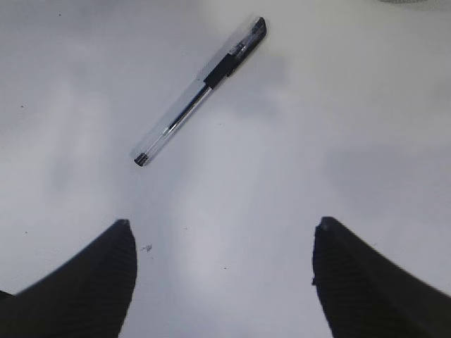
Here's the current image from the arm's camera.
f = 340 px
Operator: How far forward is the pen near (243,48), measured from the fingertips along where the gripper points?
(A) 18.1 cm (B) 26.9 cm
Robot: (A)
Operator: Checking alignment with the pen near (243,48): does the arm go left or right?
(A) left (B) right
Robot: (B)
